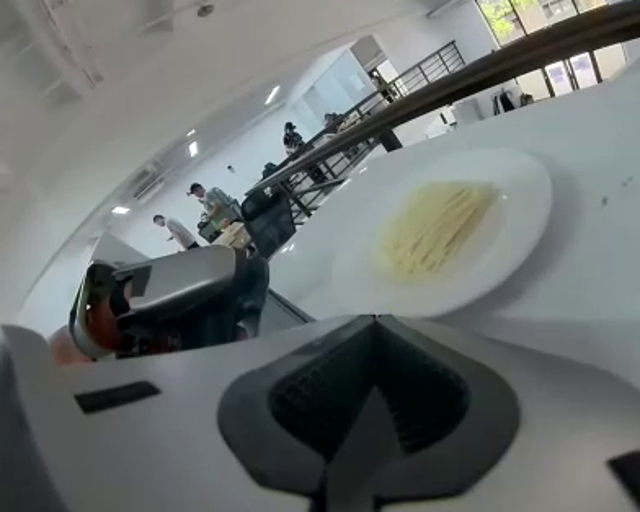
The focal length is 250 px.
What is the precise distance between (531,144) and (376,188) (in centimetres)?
18.9

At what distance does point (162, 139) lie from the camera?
336.7cm

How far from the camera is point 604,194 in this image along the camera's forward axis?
2.90 inches

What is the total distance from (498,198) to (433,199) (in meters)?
0.054

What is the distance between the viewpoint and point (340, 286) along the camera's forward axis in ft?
0.668

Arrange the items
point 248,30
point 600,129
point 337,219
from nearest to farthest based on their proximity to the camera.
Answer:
point 600,129 → point 337,219 → point 248,30

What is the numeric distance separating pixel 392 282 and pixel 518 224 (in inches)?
3.38

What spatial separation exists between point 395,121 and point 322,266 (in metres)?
0.739

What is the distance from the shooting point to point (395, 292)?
15.2 centimetres

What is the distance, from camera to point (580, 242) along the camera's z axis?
0.253 feet

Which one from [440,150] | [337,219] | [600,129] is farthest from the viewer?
[337,219]

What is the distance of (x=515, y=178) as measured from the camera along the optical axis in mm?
124

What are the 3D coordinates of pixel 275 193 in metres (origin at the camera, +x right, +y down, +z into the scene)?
(-0.357, -0.474, 1.903)

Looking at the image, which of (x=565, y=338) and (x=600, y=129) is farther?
(x=600, y=129)

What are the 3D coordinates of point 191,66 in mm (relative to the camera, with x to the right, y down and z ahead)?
(-2134, -2715, 3011)

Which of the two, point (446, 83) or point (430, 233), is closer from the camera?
point (430, 233)

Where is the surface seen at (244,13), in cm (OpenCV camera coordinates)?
(-149.5, -375.5, 286.8)

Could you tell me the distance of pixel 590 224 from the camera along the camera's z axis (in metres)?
0.076

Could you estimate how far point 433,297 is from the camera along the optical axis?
0.128 m

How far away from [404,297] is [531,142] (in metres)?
0.164

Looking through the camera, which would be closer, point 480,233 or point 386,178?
point 480,233

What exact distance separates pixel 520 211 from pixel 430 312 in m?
0.079

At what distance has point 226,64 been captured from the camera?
3202 mm
